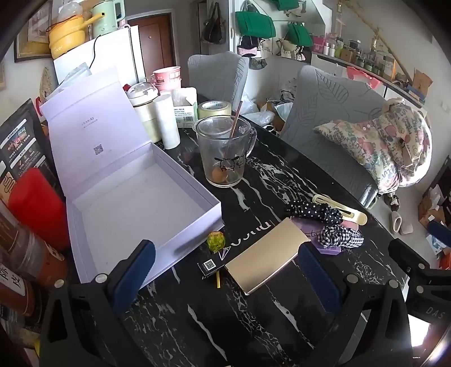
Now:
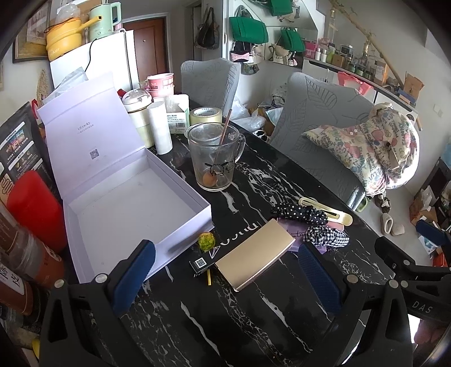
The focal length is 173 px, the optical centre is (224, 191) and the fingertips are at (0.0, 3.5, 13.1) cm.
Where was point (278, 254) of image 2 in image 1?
[292, 256]
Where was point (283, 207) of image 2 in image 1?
[297, 205]
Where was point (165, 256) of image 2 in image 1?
[171, 256]
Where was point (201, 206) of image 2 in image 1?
[210, 204]
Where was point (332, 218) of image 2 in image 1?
[347, 217]
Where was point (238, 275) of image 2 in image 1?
[249, 278]
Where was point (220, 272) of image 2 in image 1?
[229, 274]
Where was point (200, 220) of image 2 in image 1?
[209, 218]
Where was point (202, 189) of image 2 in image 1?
[211, 185]
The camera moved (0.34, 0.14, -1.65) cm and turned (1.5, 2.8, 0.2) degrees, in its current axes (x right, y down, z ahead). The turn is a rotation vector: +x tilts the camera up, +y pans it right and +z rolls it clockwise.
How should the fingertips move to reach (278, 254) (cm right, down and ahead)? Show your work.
Match in image 1: (292, 256)
Lens distortion: too large to triangulate
Estimated depth ≈ 20.0 cm
Right of the camera ≈ 6.7 cm
Down from the camera ≈ 8.0 cm
From the fingertips = (right, down, depth) - fingertips = (6.7, 8.0, 20.0) - (0.0, 3.5, 13.1) = (6.7, 4.5, 6.9) cm
Between the fingers? no
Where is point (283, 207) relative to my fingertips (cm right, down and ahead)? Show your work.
Match in image 1: (297, 205)
Lens distortion: small
Corrected for the turn = (297, 205) rotated by (-1.5, -2.8, -0.2) degrees = (287, 209)
Shift in x = 287 - 283 = 4 px, too small to triangulate
Estimated depth ≈ 27.1 cm
Right of the camera ≈ 9.7 cm
Down from the camera ≈ 2.6 cm
From the fingertips = (right, down, depth) - fingertips = (9.7, 2.6, 27.1) - (0.0, 3.5, 13.1) = (9.7, -0.9, 14.0) cm
Between the fingers? no
